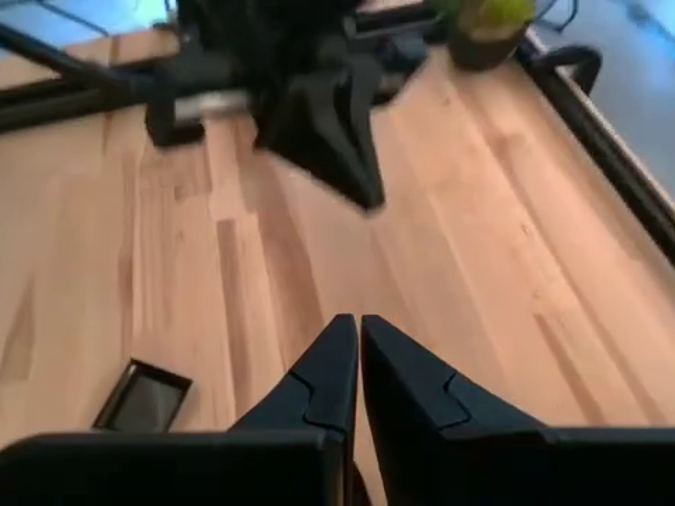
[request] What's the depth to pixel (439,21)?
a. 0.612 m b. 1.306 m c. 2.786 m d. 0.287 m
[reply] a.
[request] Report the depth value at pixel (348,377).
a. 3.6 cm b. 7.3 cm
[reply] b.
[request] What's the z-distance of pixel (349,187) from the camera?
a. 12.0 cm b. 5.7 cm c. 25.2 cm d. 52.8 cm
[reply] c.
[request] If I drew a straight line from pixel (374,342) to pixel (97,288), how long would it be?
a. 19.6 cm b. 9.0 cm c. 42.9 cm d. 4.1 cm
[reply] c.
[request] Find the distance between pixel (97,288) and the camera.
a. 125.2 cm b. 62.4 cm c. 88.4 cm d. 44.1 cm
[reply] d.
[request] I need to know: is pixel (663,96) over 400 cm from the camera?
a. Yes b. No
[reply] b.
